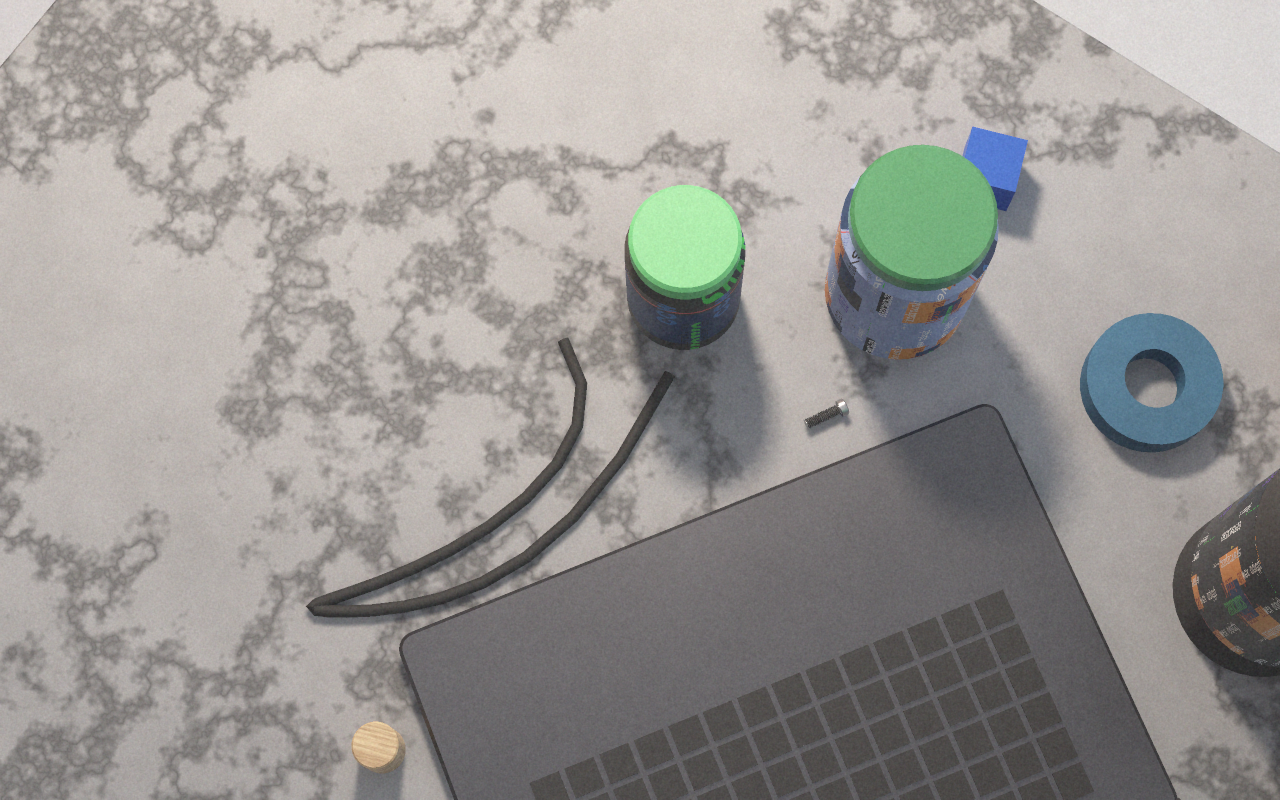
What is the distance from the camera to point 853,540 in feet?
3.503

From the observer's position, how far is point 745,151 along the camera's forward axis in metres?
1.135

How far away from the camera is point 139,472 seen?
1094mm

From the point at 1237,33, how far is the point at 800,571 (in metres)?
0.989

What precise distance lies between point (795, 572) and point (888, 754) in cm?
10.4

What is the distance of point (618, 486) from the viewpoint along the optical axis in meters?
1.089

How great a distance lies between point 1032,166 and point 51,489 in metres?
0.561

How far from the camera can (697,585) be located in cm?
106.3

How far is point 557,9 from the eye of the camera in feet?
3.800

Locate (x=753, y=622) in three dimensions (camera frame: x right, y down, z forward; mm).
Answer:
(59, 115, 1058)

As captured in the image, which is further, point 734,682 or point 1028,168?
point 1028,168

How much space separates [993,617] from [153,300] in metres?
0.482

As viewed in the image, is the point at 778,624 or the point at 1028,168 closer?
the point at 778,624

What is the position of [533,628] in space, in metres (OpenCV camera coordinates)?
(-0.055, 0.118, 1.058)

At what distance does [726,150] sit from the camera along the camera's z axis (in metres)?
1.136

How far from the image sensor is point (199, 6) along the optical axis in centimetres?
116.1
